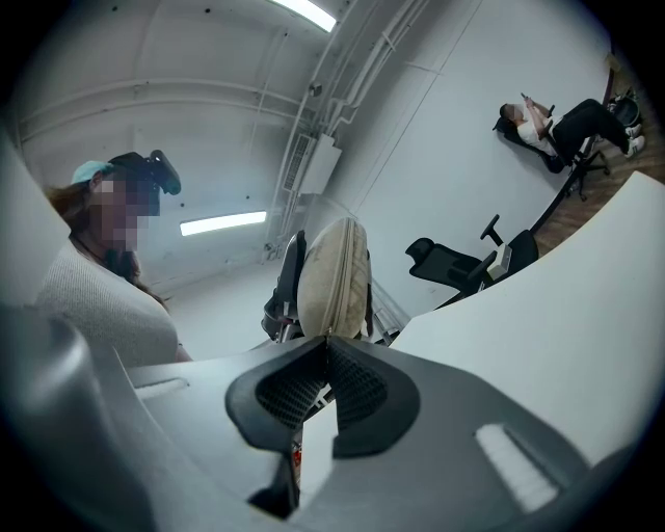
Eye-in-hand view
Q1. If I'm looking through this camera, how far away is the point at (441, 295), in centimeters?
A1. The camera sees the point at (441, 295) at a depth of 181.3cm.

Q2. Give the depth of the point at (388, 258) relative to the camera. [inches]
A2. Relative to the camera, the point at (388, 258) sits at a depth of 87.6in.

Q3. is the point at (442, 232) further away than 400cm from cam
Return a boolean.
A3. False

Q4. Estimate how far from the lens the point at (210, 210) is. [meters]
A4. The z-distance from the camera to the point at (210, 210) is 1.896m.

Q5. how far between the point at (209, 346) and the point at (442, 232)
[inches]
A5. As the crow flies, the point at (209, 346) to the point at (442, 232) is 137.2in.

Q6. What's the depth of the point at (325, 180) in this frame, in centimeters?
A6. The distance from the camera to the point at (325, 180) is 232.3cm.

